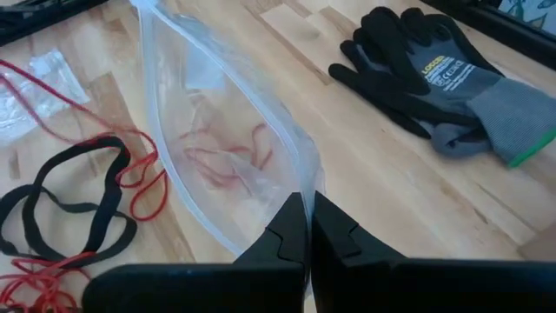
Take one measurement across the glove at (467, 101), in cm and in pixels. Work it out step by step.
Actual size ≈ 21.0 cm
Edge pixels: (362, 26), (535, 151)
Size in the image = √((535 − 362)² + (151 − 26)²) = 213 px
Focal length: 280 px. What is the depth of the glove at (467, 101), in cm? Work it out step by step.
Depth = focal length × actual size ÷ size in the image = 280 × 21.0 ÷ 213 = 27.6 cm
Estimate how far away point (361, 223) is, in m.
0.239
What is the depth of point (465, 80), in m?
0.282
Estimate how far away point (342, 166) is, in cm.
26.8
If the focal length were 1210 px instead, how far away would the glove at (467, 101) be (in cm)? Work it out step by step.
Depth = focal length × actual size ÷ size in the image = 1210 × 21.0 ÷ 213 = 119.3 cm
